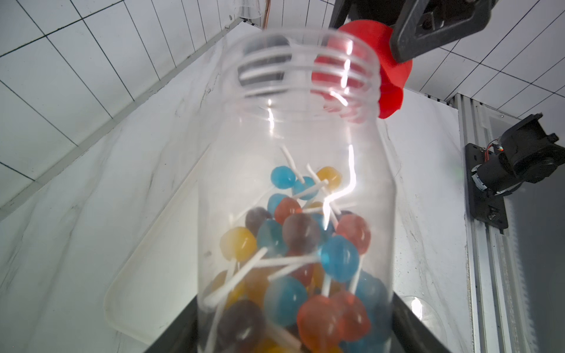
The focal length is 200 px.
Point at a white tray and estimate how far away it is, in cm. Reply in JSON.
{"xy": [151, 289], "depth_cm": 26.4}
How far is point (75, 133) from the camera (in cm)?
35.1
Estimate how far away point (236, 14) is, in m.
0.626
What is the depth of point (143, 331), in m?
0.244
